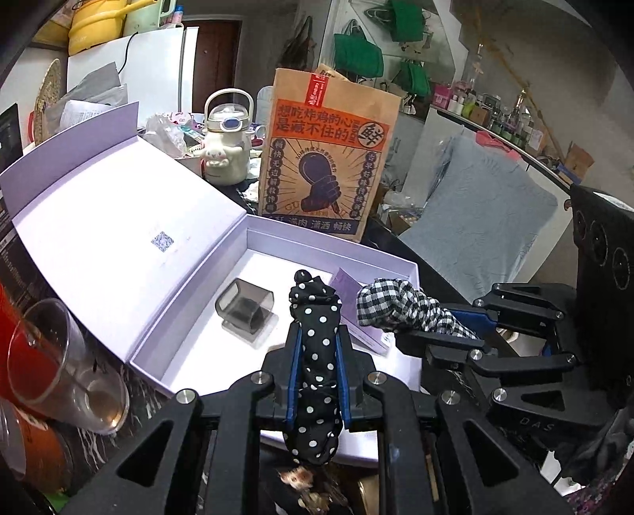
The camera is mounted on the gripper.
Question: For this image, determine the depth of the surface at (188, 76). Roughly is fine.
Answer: roughly 587 millimetres

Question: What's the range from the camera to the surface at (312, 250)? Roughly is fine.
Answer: roughly 302 millimetres

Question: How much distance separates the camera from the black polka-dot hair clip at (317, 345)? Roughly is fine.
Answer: roughly 106 millimetres

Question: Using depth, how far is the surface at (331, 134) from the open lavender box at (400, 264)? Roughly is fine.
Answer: roughly 173 millimetres

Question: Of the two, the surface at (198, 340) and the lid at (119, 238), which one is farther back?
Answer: the surface at (198, 340)

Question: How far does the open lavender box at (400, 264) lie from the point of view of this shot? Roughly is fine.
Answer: roughly 279 millimetres

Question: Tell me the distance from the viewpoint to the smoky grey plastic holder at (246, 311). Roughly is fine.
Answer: roughly 217 millimetres

